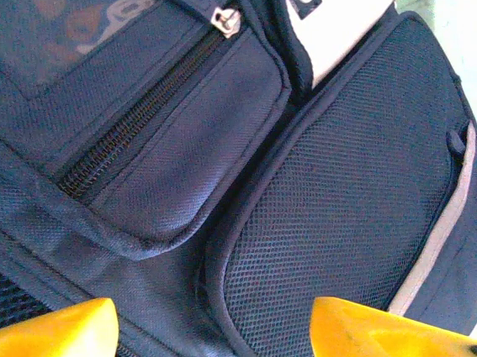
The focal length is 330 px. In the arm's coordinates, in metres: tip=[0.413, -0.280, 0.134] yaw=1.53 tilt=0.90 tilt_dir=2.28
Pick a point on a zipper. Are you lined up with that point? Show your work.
Zipper: at (77, 180)
Going straight down, the gripper lands at: (141, 295)
Error right in the picture ≈ -0.025 m
Error up in the picture ≈ 0.041 m
Picture right, in the arm's axes = (cos(yaw), sin(yaw)) = (cos(1.53), sin(1.53)) = (0.041, 0.999)
Picture up, in the arm's axes = (-sin(yaw), cos(yaw)) = (-0.999, 0.041)
Move = error right · picture right + error up · picture up = -0.025 · (0.041, 0.999) + 0.041 · (-0.999, 0.041) = (-0.042, -0.023) m
Target = tip + move = (0.413, -0.280) + (-0.042, -0.023) = (0.371, -0.303) m
Distance to move = √((-0.042)² + (-0.023)²) = 0.048 m
Lined up (within 0.02 m)? 0.048 ≥ 0.02, so no
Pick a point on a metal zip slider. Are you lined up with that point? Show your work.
Metal zip slider: at (221, 15)
Going straight down, the gripper lands at: (141, 295)
Error right in the picture ≈ 0.027 m
Error up in the picture ≈ 0.115 m
Picture right, in the arm's axes = (cos(yaw), sin(yaw)) = (cos(1.53), sin(1.53)) = (0.041, 0.999)
Picture up, in the arm's axes = (-sin(yaw), cos(yaw)) = (-0.999, 0.041)
Move = error right · picture right + error up · picture up = 0.027 · (0.041, 0.999) + 0.115 · (-0.999, 0.041) = (-0.114, 0.032) m
Target = tip + move = (0.413, -0.280) + (-0.114, 0.032) = (0.299, -0.248) m
Distance to move = √((-0.114)² + 0.032²) = 0.118 m
Lined up (within 0.02 m)? 0.118 ≥ 0.02, so no
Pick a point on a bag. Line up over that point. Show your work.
Bag: at (117, 138)
Going straight down, the gripper lands at: (141, 295)
Error right in the picture ≈ -0.012 m
Error up in the picture ≈ 0.058 m
Picture right, in the arm's axes = (cos(yaw), sin(yaw)) = (cos(1.53), sin(1.53)) = (0.041, 0.999)
Picture up, in the arm's axes = (-sin(yaw), cos(yaw)) = (-0.999, 0.041)
Move = error right · picture right + error up · picture up = -0.012 · (0.041, 0.999) + 0.058 · (-0.999, 0.041) = (-0.058, -0.010) m
Target = tip + move = (0.413, -0.280) + (-0.058, -0.010) = (0.355, -0.290) m
Distance to move = √((-0.058)² + (-0.010)²) = 0.059 m
Lined up before the move (within 0.02 m)? 0.059 ≥ 0.02, so no
